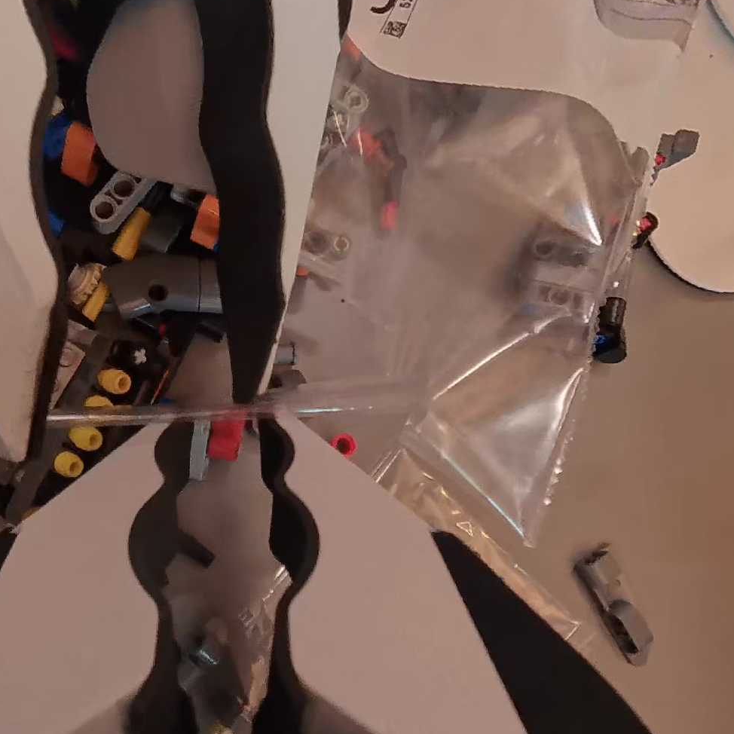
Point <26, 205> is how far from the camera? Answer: 7.2 cm.
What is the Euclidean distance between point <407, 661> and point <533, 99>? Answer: 17.2 cm.
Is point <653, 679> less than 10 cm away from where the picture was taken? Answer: No.
